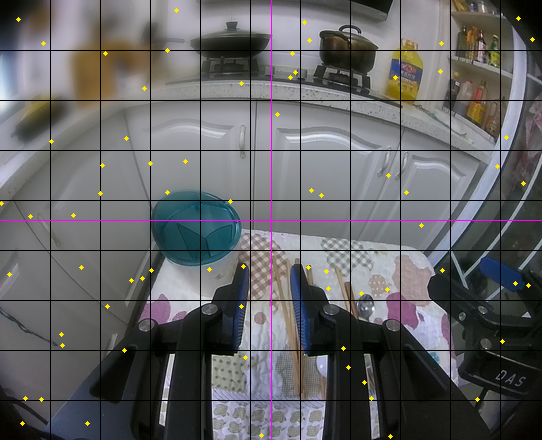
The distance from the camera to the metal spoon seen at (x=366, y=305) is 31.1 centimeters.
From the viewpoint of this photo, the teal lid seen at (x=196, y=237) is 29.0 centimeters away.
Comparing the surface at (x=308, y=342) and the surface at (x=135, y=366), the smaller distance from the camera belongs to the surface at (x=135, y=366).
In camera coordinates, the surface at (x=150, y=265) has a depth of 84.0 centimeters.
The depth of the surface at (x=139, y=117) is 52.6 centimeters.
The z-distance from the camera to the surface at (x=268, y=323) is 29.8 centimeters.
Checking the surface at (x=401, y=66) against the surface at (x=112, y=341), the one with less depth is the surface at (x=112, y=341).
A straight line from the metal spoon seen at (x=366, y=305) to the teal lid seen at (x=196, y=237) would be 29.9 centimeters long.
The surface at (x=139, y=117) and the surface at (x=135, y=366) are 72.4 centimeters apart.
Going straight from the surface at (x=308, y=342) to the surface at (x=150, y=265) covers 96.5 centimeters.
